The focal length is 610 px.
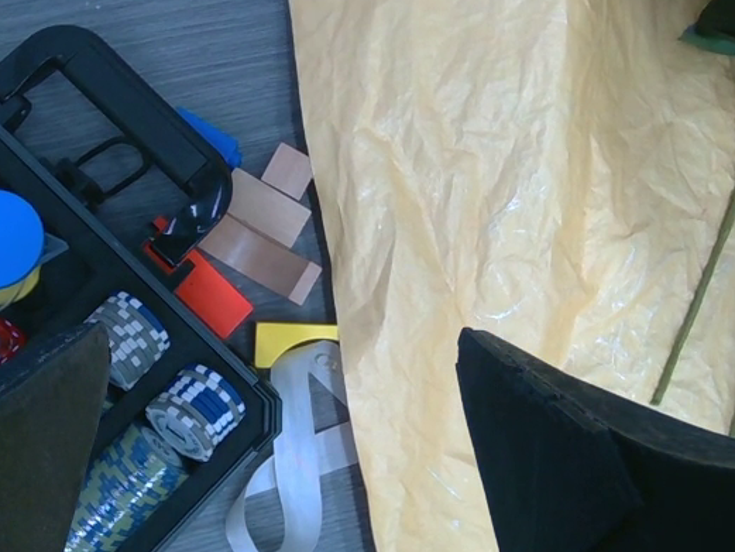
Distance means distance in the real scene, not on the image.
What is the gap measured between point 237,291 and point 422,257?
105mm

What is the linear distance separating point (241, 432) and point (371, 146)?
0.548 feet

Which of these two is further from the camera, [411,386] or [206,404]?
[411,386]

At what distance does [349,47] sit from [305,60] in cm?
2.6

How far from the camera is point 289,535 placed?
338mm

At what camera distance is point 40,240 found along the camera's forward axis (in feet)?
0.914

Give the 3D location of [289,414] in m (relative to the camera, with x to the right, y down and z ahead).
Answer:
(-0.043, 0.076, 0.333)

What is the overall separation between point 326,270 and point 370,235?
40 millimetres

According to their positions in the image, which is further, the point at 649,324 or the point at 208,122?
the point at 649,324

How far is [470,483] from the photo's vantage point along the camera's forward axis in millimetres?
368

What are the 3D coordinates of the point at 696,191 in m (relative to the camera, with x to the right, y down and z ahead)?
(0.206, -0.054, 0.410)

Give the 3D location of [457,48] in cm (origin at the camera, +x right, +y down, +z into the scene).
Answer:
(4.9, -12.7, 34.5)

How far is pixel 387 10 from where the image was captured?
13.46 inches

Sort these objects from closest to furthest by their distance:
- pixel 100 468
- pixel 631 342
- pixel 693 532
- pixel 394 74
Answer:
pixel 693 532, pixel 100 468, pixel 394 74, pixel 631 342

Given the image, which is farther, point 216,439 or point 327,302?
point 327,302

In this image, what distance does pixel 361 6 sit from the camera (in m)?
0.342

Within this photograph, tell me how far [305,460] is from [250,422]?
0.051m

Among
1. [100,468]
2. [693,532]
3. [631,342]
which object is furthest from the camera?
[631,342]

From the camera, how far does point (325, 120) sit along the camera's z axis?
337 mm

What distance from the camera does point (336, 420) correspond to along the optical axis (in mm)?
357

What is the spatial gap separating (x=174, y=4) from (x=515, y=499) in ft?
1.132

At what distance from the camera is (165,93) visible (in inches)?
13.76

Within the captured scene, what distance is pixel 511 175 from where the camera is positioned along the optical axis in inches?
13.86
